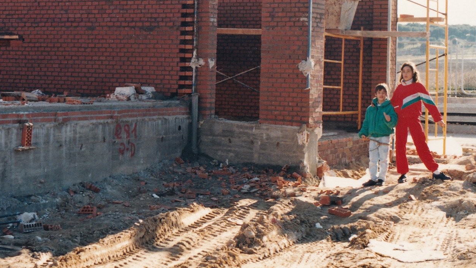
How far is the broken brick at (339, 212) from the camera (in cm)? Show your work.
Endpoints: (328, 209), (351, 214)
Physical size ≈ 27.9 cm
Apparent size = √((351 - 328)² + (214 - 209)²) = 24 px
Focal length ≈ 620 px
Distance from the camera = focal length · physical size / apparent size = 620 · 27.9 / 24 = 720.8 cm
